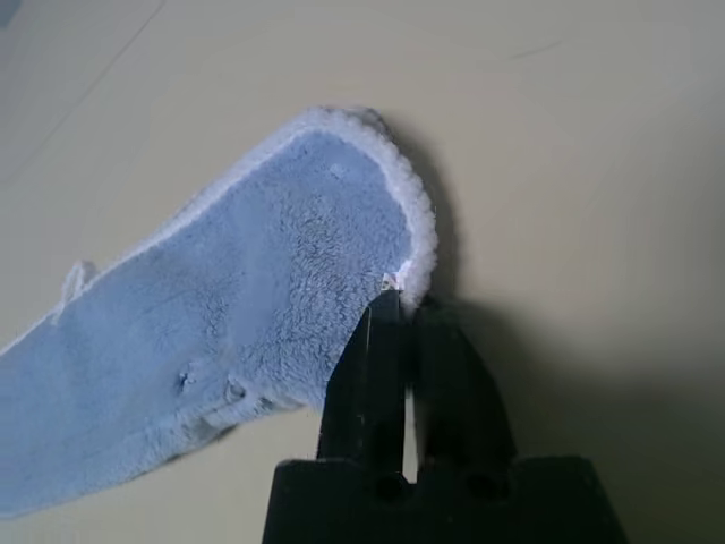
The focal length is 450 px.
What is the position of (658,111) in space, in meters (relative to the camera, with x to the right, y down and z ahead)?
(0.076, -0.041, 0.112)

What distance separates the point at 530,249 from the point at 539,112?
0.04m

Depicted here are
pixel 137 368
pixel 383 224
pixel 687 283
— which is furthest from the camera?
pixel 137 368

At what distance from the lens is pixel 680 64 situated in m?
0.11

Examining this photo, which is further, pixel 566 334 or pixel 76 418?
pixel 76 418

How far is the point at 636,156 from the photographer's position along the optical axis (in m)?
0.11

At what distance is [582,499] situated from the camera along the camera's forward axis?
5.8 cm

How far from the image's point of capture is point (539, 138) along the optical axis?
12.9 cm

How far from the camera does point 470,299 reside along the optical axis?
0.13m

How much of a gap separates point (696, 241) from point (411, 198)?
71 millimetres

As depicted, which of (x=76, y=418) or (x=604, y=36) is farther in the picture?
(x=76, y=418)

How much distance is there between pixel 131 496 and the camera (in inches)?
7.70

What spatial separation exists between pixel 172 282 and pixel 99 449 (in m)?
0.08

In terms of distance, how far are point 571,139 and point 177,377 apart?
165mm

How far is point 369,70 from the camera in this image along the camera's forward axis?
0.19 metres

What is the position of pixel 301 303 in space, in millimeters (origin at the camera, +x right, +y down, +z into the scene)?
(-18, 10, 149)

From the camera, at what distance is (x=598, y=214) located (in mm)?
113

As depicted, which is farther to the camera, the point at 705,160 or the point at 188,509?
the point at 188,509

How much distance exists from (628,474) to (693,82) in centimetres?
9.4

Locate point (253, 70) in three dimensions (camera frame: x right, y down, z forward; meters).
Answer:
(-0.058, -0.113, 0.248)

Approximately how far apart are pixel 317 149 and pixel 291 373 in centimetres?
7.9

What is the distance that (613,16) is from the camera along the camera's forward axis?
0.415 ft

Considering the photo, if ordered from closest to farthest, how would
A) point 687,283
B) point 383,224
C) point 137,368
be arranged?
point 687,283 < point 383,224 < point 137,368
